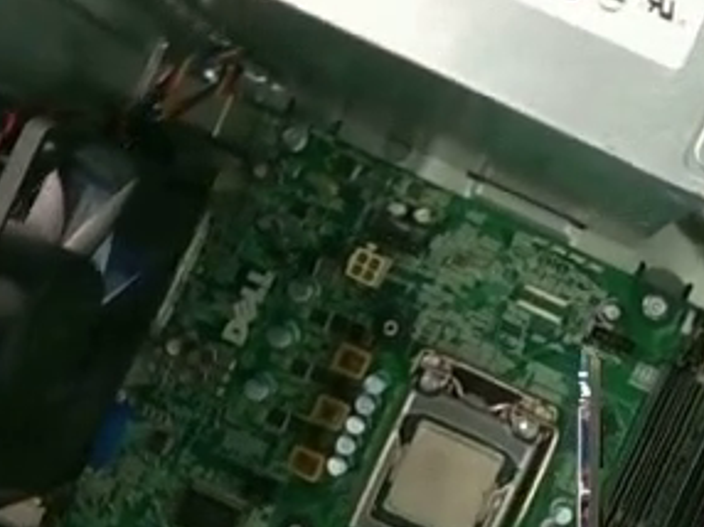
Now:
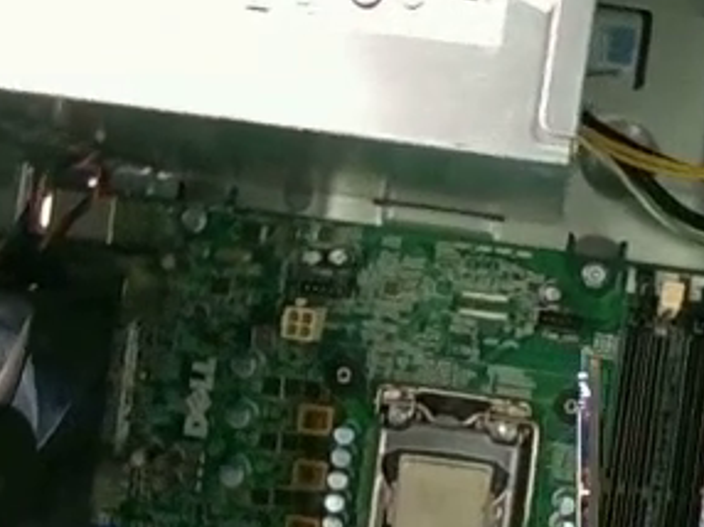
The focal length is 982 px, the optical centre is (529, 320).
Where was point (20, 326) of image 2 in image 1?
[118, 189]
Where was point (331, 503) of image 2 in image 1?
[341, 445]
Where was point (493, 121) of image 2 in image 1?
[651, 137]
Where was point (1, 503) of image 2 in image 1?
[55, 350]
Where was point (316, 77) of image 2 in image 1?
[499, 46]
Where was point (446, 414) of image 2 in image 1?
[476, 395]
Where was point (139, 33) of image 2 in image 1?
out of view
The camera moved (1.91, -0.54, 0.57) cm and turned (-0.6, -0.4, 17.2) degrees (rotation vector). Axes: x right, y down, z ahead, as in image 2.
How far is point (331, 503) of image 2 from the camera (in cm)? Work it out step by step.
In image 1: (341, 445)
Lens distortion: small
Without the rotation = (341, 445) rotated by (0.6, 0.4, -17.2) degrees = (392, 483)
Shift in x = 392 - 331 = 61 px
Pixels from centre = 392 - 529 = -137 px
Depth = (focal length * move right - pixels from centre * move ahead) / shift = (982 * 1.91 - (-137) * 0.57) / 61 = (1875.62 - (-78.09)) / 61 = 1953.71 / 61 = 32.0 cm
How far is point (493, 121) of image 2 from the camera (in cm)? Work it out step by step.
In image 1: (651, 137)
Lens distortion: small
Without the rotation = (651, 137) rotated by (0.6, 0.4, -17.2) degrees = (597, 97)
Shift in x = 597 - 493 = 104 px
Pixels from centre = 597 - 529 = 68 px
Depth = (focal length * move right - pixels from centre * move ahead) / shift = (982 * 1.91 - 68 * 0.57) / 104 = (1875.62 - 38.76) / 104 = 1836.86 / 104 = 17.7 cm
